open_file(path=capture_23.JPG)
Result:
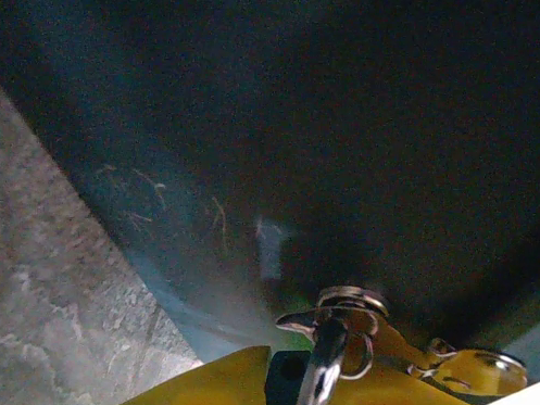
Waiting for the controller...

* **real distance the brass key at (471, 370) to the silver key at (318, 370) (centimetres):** 2.7
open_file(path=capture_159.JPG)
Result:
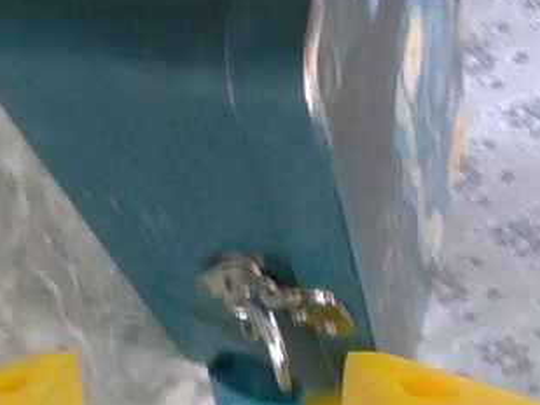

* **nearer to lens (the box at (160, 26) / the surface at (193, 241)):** box at (160, 26)
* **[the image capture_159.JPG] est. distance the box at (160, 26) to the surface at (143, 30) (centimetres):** 0.3
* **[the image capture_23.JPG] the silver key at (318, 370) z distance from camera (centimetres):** 5.9
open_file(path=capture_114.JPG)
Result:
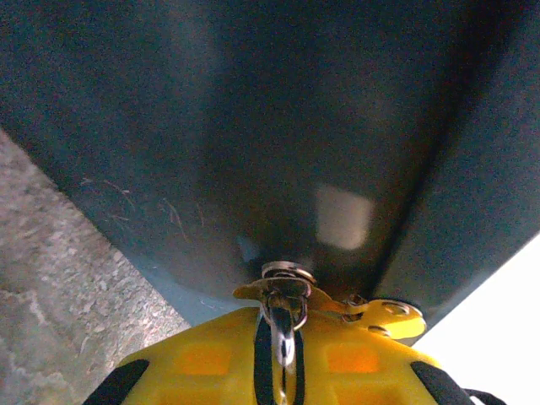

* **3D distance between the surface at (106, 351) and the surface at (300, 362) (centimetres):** 5.1
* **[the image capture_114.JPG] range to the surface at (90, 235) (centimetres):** 7.1
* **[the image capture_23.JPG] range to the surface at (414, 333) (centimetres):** 6.9
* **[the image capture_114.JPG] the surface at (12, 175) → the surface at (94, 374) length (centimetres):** 5.3
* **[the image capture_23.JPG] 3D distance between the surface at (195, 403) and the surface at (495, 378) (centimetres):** 4.9
